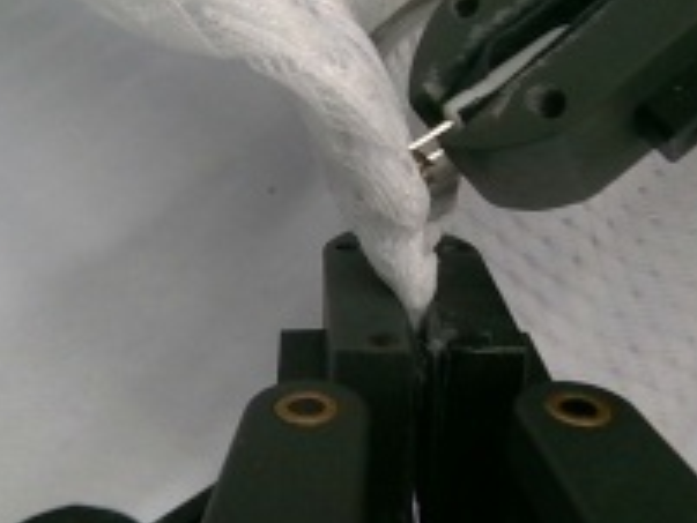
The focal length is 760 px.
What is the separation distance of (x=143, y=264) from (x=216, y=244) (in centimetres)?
1.2

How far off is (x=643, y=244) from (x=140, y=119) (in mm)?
102

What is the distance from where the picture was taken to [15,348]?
0.107 metres

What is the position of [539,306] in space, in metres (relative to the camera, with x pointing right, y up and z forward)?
(0.035, -0.008, 0.139)

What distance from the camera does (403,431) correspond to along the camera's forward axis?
73 millimetres

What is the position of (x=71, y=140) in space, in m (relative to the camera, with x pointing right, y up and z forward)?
(-0.044, 0.019, 0.119)

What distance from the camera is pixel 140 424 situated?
110 millimetres

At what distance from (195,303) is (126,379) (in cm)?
1.6

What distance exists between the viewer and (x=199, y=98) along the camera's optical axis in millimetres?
128

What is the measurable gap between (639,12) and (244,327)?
0.073 m

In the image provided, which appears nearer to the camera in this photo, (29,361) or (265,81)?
(29,361)

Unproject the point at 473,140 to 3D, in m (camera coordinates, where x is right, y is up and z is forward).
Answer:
(0.013, 0.012, 0.078)

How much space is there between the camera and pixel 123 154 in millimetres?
121

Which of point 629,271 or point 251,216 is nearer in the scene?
point 251,216

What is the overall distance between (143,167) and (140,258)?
15 millimetres

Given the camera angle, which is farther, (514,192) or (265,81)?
(265,81)

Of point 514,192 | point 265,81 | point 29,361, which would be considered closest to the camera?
point 514,192

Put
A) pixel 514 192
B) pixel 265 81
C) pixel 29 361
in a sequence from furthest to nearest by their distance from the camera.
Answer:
pixel 265 81
pixel 29 361
pixel 514 192

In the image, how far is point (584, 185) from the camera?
0.089 meters

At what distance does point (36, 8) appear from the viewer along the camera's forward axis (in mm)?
122

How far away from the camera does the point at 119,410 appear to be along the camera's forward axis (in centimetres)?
11.0

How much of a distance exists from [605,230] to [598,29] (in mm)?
82

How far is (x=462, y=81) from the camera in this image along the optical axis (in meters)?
0.082
